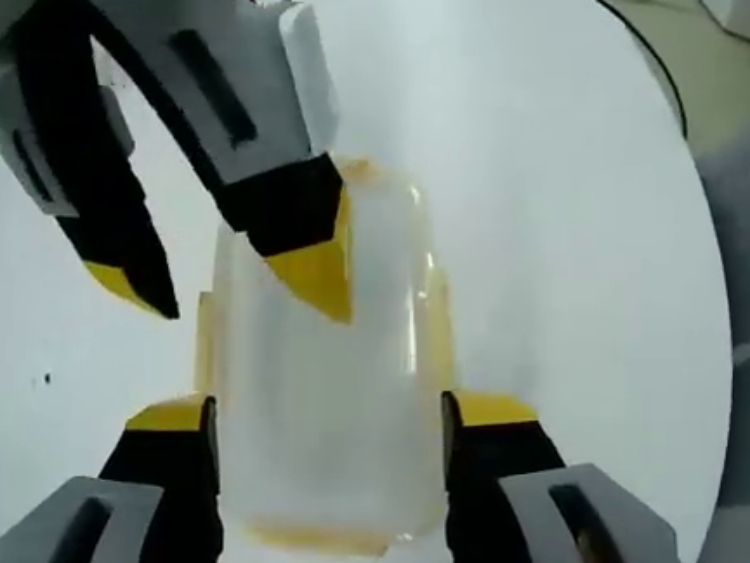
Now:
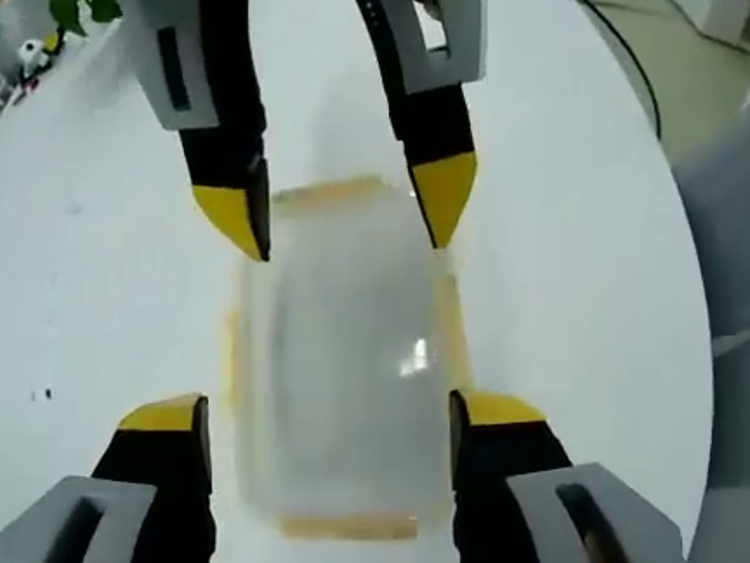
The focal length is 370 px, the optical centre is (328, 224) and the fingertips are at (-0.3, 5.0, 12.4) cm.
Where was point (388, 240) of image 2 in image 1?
[378, 232]
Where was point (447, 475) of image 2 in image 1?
[439, 476]
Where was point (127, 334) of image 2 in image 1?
[126, 322]
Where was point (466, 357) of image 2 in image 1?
[457, 357]
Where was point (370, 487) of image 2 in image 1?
[355, 490]
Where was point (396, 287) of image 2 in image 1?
[388, 283]
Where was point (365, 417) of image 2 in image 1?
[351, 418]
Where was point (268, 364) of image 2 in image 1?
[255, 359]
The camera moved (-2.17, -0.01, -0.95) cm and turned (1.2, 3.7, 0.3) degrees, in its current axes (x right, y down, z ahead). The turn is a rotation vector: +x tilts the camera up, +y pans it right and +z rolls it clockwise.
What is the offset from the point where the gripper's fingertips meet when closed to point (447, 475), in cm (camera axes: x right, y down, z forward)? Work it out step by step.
In image 1: (439, 476)
Lens distortion: too large to triangulate
Estimated depth ≈ 17.9 cm
Right of the camera ≈ 7.2 cm
Down from the camera ≈ 15.3 cm
From the fingertips = (right, down, depth) − fingertips = (7.2, 15.3, 17.9) − (-0.3, 5.0, 12.4) = (7.5, 10.3, 5.5) cm
If I closed now, would that point be between the fingertips? no
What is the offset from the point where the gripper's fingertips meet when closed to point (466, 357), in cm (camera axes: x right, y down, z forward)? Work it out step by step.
In image 1: (457, 357)
Lens distortion: noticeable, but triangulation still works here
Without the rotation = (457, 357) rotated by (-1.2, -3.7, -0.3) degrees = (432, 362)
Shift in x = 432 − 466 = -34 px
Pixels from centre = 432 − 328 = 104 px
Depth = (focal length × move right − pixels from centre × move ahead) ÷ shift = (370 × (-2.17) − 104 × (-0.95)) ÷ (-34) = (-802.9 − (-98.8)) ÷ (-34) = -704.1 ÷ (-34) = 20.7 cm
Right of the camera ≈ 8.5 cm
Down from the camera ≈ 8.2 cm
From the fingertips = (right, down, depth) − fingertips = (8.5, 8.2, 20.7) − (-0.3, 5.0, 12.4) = (8.8, 3.2, 8.3) cm
If I closed now, would that point be between the fingertips? no
